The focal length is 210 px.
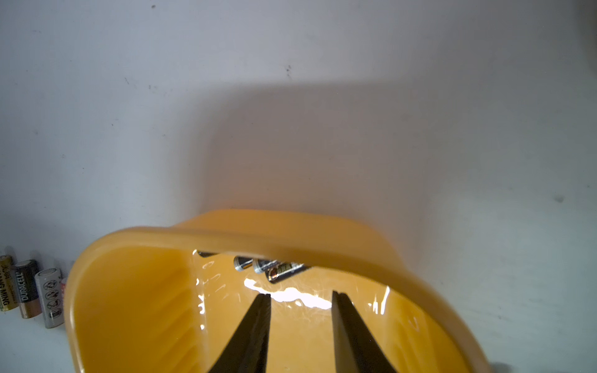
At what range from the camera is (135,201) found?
0.151m

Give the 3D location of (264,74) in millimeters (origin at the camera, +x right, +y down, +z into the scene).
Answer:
(-19, -58, 117)

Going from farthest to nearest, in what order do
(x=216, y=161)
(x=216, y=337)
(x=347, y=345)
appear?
(x=216, y=337) → (x=216, y=161) → (x=347, y=345)

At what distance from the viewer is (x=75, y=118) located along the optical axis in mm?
149

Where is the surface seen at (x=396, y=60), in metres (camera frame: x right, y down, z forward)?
(0.049, -0.057, 0.103)

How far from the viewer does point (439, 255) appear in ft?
0.382

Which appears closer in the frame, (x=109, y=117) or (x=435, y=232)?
(x=435, y=232)

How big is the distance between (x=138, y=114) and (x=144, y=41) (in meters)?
0.041

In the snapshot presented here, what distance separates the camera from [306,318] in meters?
0.139

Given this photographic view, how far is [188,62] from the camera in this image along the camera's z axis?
0.408 feet

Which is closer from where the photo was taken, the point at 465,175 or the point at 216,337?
the point at 465,175

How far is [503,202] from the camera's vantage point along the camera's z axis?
10.5cm

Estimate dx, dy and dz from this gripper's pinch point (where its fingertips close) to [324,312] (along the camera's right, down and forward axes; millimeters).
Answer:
(17, 26, 40)

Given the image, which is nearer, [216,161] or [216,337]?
[216,161]

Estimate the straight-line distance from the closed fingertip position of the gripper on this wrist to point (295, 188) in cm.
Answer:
5.7

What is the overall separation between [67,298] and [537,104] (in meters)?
0.227

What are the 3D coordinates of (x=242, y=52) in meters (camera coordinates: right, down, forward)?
(-0.031, -0.069, 0.117)

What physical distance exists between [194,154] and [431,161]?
0.138 m

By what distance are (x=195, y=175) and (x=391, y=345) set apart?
16.0 cm

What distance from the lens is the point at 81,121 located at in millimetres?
148

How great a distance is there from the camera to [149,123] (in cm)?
13.7

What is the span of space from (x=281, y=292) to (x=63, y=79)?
203 millimetres

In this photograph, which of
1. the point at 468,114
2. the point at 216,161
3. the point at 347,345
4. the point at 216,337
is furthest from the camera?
the point at 216,337

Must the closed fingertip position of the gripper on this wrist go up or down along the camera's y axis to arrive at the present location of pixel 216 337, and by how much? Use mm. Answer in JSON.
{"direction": "down", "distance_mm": 59}

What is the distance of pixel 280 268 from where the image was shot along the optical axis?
126 millimetres

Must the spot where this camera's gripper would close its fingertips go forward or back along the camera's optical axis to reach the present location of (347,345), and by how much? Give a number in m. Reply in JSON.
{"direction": "back", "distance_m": 0.025}
